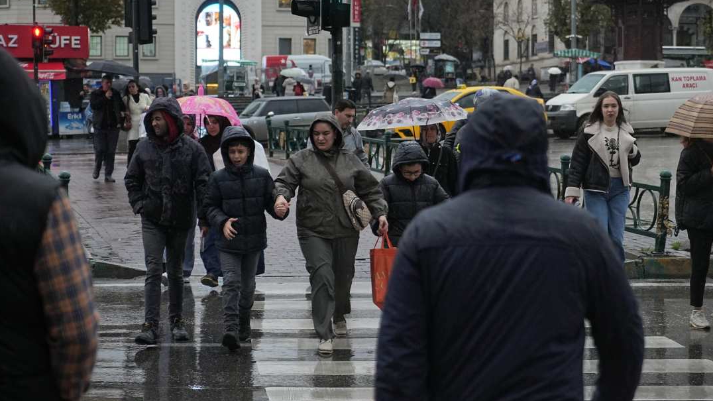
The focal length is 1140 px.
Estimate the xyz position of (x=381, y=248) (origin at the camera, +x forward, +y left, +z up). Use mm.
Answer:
(7573, -165, -320)

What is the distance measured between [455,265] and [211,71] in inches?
2495

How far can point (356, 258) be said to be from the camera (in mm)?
12772

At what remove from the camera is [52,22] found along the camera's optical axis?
7527 centimetres

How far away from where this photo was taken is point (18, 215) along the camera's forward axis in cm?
292

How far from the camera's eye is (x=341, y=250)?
8.28 metres

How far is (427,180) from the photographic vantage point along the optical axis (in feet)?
28.6

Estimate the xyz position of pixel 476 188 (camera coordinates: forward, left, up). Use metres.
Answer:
(3.10, -0.32, 0.03)

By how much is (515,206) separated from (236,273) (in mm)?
5452

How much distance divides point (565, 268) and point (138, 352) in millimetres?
5647

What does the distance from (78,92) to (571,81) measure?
27.5 metres

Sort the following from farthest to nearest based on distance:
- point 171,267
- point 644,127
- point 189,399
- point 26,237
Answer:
point 644,127, point 171,267, point 189,399, point 26,237

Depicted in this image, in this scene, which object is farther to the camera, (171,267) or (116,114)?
(116,114)

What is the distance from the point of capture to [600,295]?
307 centimetres

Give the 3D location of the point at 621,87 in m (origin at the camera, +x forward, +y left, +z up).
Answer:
(30.68, -7.11, 3.04)

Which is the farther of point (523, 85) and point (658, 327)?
point (523, 85)

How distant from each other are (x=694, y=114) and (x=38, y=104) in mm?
6731

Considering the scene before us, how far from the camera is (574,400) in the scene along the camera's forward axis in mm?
2970

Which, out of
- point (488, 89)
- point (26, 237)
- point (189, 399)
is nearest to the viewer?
point (26, 237)

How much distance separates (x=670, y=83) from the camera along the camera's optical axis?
30.7 m

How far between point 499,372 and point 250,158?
18.4 ft

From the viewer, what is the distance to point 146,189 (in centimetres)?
852

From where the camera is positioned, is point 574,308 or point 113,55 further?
point 113,55
